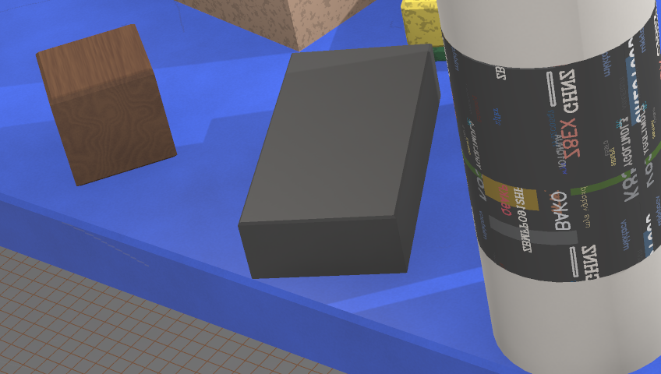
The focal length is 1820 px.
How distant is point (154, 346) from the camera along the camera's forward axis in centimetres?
197.8

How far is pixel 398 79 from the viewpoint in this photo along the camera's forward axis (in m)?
0.660

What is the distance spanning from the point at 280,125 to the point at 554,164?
0.167 metres

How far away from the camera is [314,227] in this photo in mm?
604

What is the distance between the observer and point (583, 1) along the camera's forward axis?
47.5cm

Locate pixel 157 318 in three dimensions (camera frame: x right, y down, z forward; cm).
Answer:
(-19.1, 14.5, 201.6)

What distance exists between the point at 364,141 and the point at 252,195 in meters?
0.045

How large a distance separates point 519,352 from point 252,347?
1.400 m

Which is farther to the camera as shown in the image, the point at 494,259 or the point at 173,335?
the point at 173,335

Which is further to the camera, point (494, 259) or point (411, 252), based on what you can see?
point (411, 252)

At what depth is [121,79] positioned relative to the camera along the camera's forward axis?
667mm

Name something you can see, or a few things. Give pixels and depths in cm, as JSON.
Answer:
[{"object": "box", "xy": [343, 164], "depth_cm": 62.4}]

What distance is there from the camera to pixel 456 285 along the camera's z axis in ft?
1.970

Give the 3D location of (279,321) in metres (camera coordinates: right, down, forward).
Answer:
(-0.017, 0.046, 0.624)

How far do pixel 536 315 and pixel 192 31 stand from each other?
10.70 inches

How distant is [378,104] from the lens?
65.0 cm

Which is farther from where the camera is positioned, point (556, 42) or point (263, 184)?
point (263, 184)

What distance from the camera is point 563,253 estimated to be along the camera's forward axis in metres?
0.524
